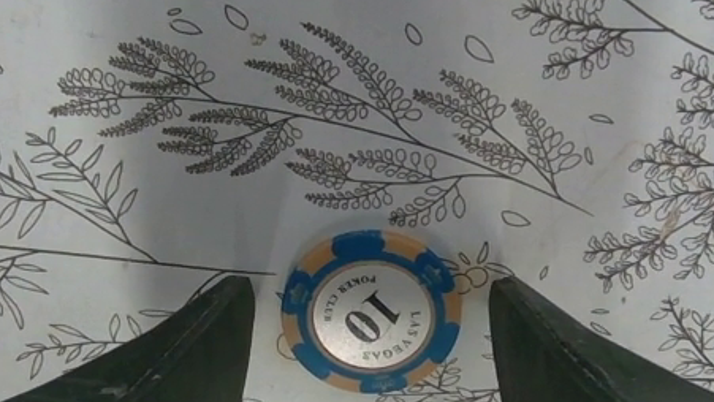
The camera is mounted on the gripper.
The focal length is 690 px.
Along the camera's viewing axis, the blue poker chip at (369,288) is 14.9 cm out.
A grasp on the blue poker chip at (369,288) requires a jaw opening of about 3.9 cm.
